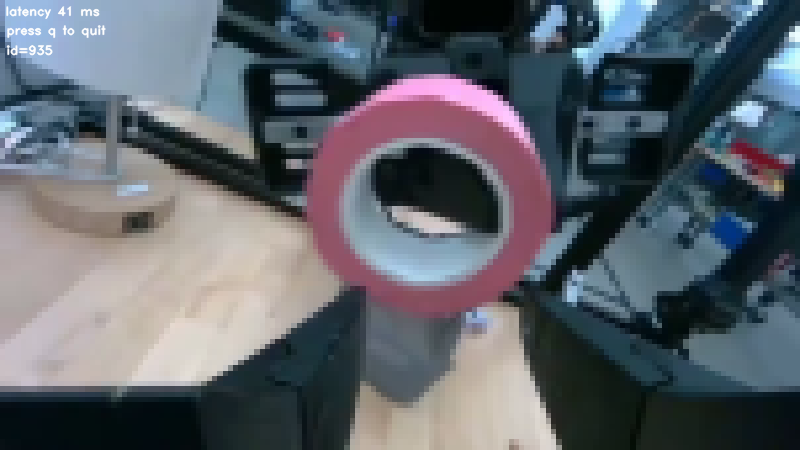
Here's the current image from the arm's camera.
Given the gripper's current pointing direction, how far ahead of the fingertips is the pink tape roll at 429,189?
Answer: I'd say 4.5 cm.
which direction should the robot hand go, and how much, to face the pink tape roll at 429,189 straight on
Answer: That's 0.1 cm to the left and 1.9 cm up.
